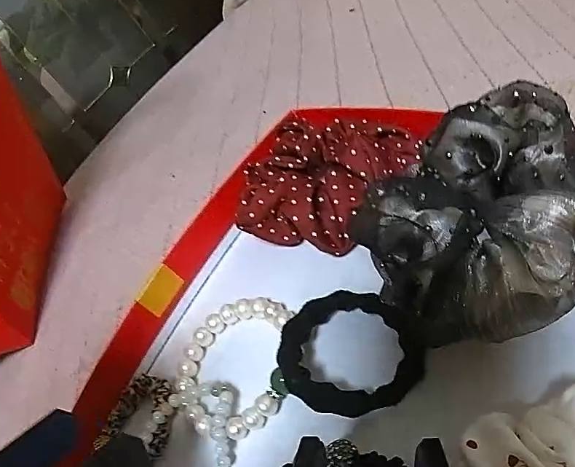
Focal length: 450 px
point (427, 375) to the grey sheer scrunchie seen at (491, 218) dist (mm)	63
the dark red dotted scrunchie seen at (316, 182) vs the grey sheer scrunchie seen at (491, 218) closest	grey sheer scrunchie
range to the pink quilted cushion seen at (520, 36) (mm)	288
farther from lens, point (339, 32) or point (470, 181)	point (339, 32)
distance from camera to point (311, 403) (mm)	156
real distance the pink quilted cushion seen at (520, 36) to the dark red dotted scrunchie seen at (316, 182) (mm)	217
